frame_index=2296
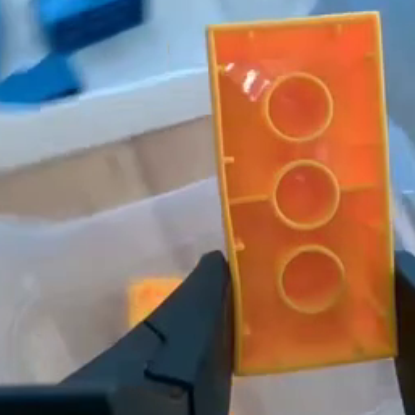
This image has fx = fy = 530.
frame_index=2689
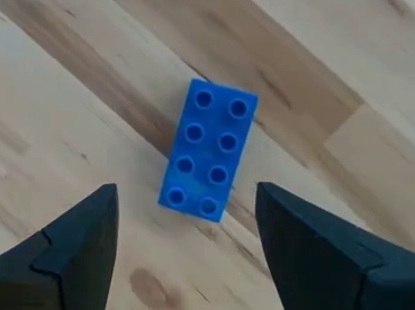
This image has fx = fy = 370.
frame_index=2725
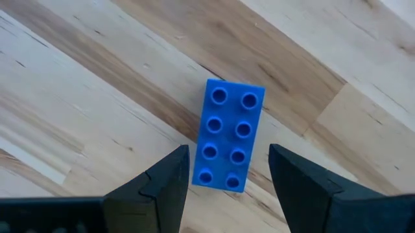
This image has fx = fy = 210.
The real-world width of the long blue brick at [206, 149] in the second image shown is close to 3.1 centimetres.
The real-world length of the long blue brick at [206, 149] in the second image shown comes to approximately 6.3 centimetres.
